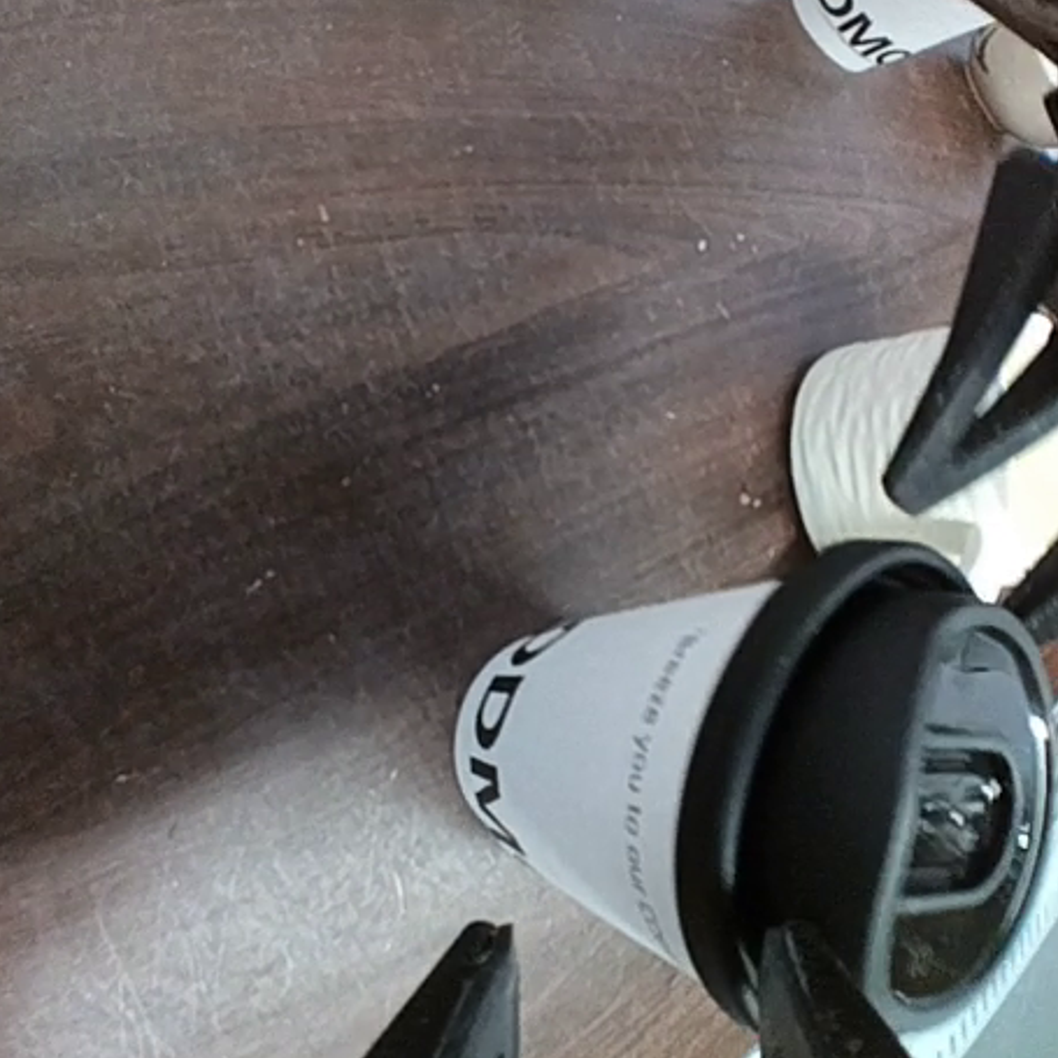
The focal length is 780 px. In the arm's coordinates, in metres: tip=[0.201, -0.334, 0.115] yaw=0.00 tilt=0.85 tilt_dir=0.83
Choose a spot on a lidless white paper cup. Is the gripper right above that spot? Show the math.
Lidless white paper cup: at (868, 22)
Going straight down, the gripper lands at: (378, 827)
Gap right in the image ≈ 0.178 m
Gap up in the image ≈ 0.334 m
Image right, in the arm's axes = (cos(yaw), sin(yaw)) = (cos(0.00), sin(0.00)) = (1.000, 0.000)
Image up, in the arm's axes = (-sin(yaw), cos(yaw)) = (0.000, 1.000)
Move = gap right · image right + gap up · image up = 0.178 · (1.000, 0.000) + 0.334 · (0.000, 1.000) = (0.178, 0.334) m
Goal = tip + move = (0.201, -0.334) + (0.178, 0.334) = (0.379, 0.000) m
Length of the move = √(0.178² + 0.334²) = 0.378 m
Lined up (within 0.02 m)? 0.378 ≥ 0.02, so no
